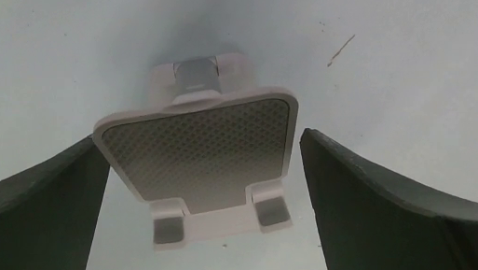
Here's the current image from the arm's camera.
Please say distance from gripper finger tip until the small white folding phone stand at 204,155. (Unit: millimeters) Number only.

18

